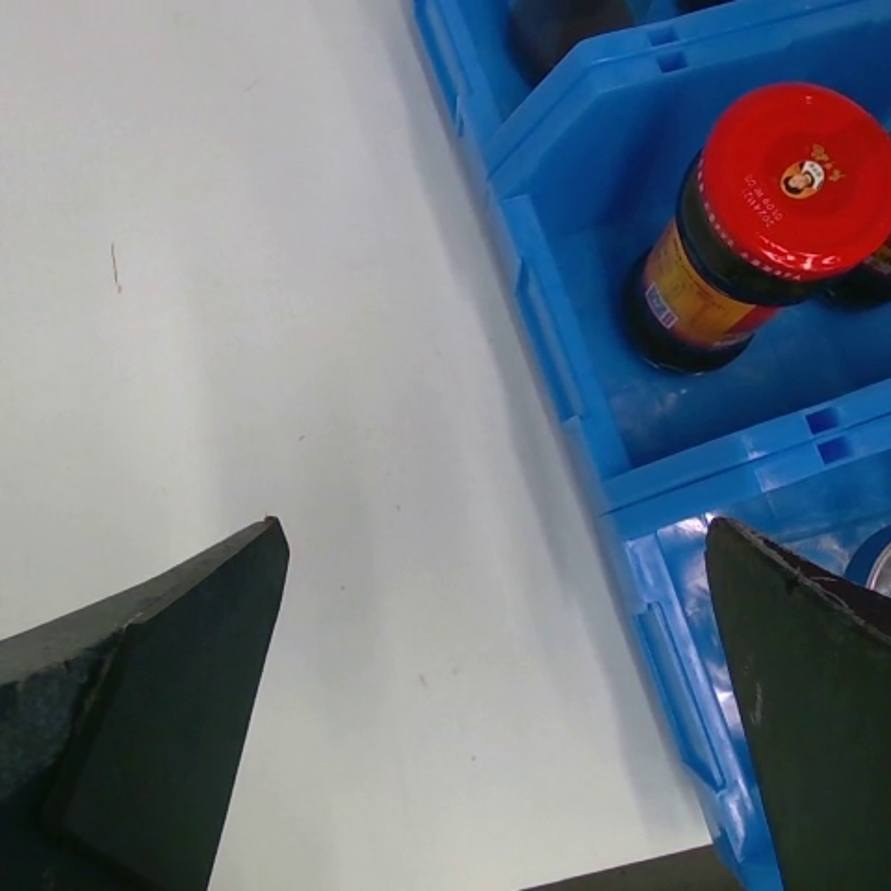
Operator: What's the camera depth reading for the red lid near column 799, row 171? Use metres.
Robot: 0.232m
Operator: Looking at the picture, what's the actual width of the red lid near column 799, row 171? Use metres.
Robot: 0.065m
